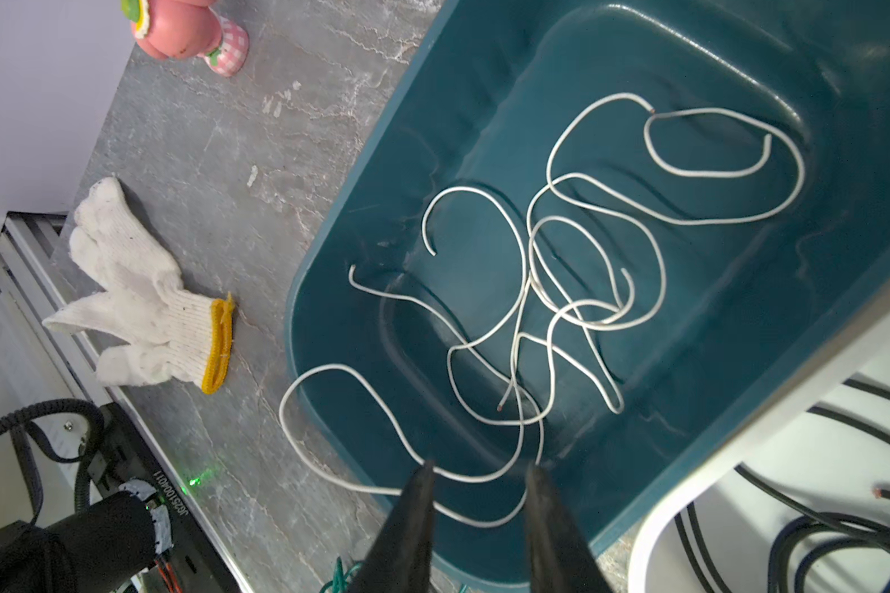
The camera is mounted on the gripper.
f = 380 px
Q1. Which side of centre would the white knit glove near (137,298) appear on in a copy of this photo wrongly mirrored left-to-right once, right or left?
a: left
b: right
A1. b

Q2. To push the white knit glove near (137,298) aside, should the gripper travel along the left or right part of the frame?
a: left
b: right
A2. a

